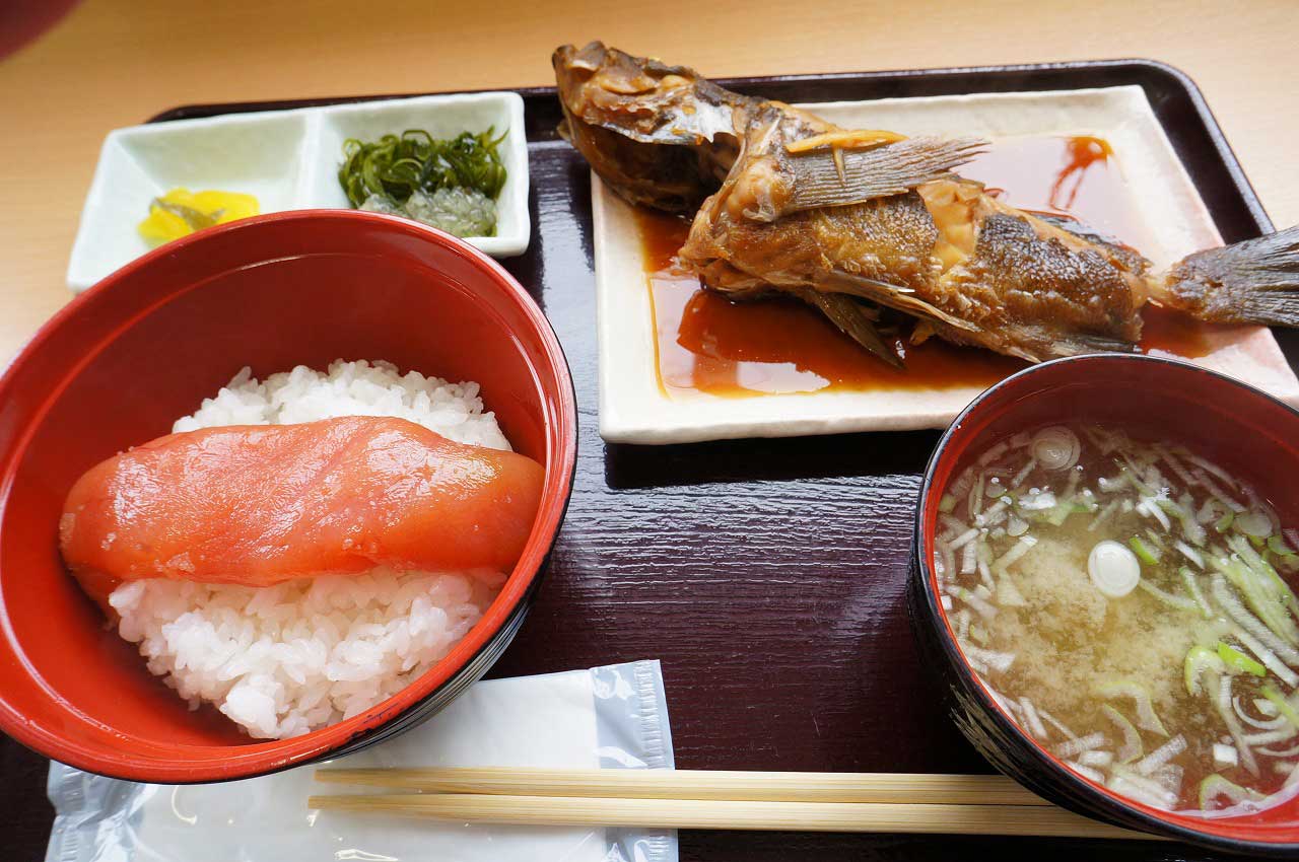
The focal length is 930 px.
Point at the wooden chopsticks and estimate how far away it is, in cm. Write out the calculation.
Location: (710, 801)
Endpoints: (309, 801), (1140, 834)
Apparent span = √((1140 − 309)² + (834 − 801)²) = 832 px
True span ≈ 18.0 cm
Distance from the camera = focal length × true span / apparent span = 930 × 18.0 / 832 = 20.1 cm
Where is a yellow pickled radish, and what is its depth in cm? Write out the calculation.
Location: (193, 213)
Endpoints: (139, 225), (256, 199)
Apparent span = √((256 − 139)² + (225 − 199)²) = 120 px
True span ≈ 3.9 cm
Distance from the camera = focal length × true span / apparent span = 930 × 3.9 / 120 = 30.2 cm
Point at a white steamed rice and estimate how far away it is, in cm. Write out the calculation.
Location: (312, 617)
Endpoints: (234, 718), (425, 379)
Apparent span = √((425 − 234)² + (718 − 379)²) = 389 px
True span ≈ 8.5 cm
Distance from the camera = focal length × true span / apparent span = 930 × 8.5 / 389 = 20.3 cm
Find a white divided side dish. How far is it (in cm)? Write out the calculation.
Location: (278, 166)
Endpoints: (87, 198), (524, 135)
Apparent span = √((524 − 87)² + (198 − 135)²) = 442 px
True span ≈ 14.4 cm
Distance from the camera = focal length × true span / apparent span = 930 × 14.4 / 442 = 30.3 cm
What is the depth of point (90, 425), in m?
0.22
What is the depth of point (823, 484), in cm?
24.9
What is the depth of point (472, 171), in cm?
30.0
